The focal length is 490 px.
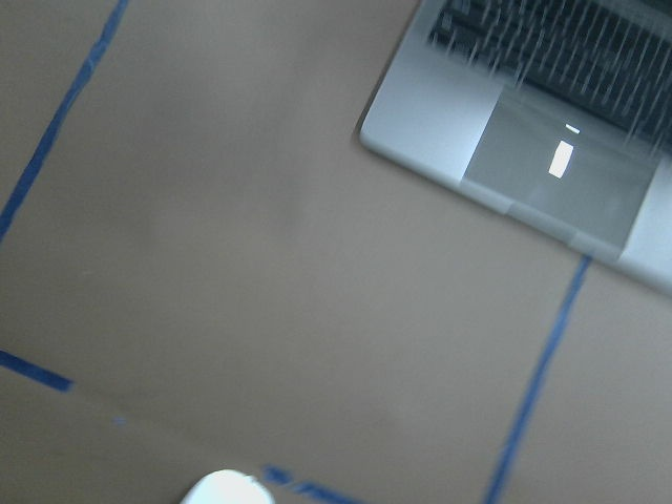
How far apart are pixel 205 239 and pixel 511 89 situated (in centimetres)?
26.0

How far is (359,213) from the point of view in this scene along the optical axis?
365 millimetres

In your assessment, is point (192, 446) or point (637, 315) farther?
point (637, 315)

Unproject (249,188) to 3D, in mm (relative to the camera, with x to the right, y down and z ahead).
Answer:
(-64, -49, 359)

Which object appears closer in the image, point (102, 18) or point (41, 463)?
point (41, 463)

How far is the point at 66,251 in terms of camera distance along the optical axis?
13.58 inches

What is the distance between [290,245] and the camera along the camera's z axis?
359mm

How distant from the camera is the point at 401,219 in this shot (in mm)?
367

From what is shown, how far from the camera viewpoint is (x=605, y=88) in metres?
0.383

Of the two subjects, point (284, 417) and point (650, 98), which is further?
point (650, 98)

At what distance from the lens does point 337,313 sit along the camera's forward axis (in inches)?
14.11

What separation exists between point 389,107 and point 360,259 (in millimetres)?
118

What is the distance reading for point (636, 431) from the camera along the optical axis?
1.215 ft

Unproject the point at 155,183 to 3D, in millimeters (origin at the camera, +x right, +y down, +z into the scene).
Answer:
(-131, -52, 353)

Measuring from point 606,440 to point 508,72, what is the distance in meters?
0.290

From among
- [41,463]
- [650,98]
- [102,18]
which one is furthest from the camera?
[650,98]

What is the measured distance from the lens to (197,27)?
1.192ft

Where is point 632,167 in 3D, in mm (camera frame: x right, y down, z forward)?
(232, -69, 382)

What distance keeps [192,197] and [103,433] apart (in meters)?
0.176

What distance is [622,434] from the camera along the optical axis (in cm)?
36.9

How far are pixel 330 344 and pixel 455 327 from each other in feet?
0.310

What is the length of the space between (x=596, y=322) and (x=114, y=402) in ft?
1.180

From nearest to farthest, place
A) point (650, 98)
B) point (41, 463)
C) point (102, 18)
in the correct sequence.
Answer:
point (41, 463) < point (102, 18) < point (650, 98)
